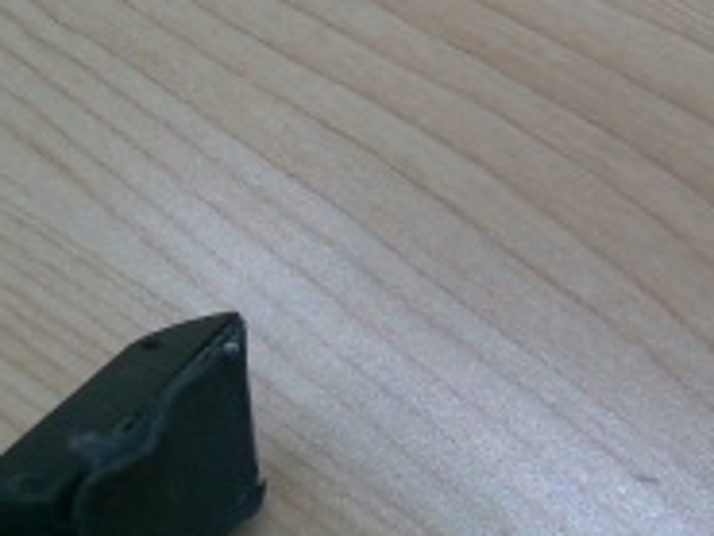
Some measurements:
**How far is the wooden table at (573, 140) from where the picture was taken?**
It's about 125 millimeters away.

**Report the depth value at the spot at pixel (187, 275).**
The spot at pixel (187, 275) sits about 123 millimeters away.

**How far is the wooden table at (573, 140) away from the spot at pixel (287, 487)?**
Around 65 millimeters, point to point.

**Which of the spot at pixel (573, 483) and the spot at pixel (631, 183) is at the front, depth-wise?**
The spot at pixel (573, 483) is the nearer one.

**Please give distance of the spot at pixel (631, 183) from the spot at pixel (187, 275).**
~65 millimeters

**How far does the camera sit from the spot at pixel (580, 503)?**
It's 97 millimeters away.

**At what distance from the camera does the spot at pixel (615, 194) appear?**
119 millimeters, roughly.

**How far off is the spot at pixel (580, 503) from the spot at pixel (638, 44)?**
It comes to 77 millimeters.

